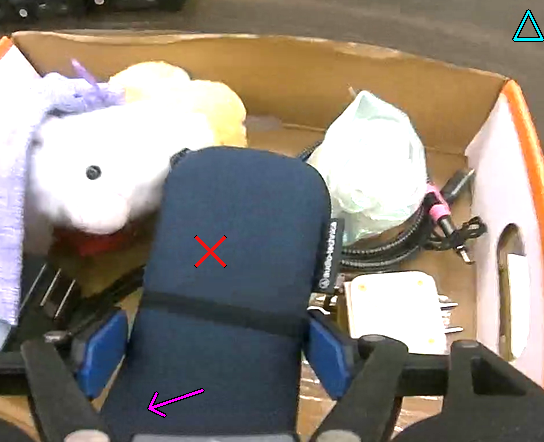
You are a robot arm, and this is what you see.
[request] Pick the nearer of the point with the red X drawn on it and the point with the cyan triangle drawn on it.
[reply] the point with the red X drawn on it
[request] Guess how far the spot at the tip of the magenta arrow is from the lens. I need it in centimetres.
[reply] approximately 11.4 centimeters
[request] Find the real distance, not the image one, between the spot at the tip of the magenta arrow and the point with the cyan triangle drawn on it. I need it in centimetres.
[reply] approximately 49.3 centimeters
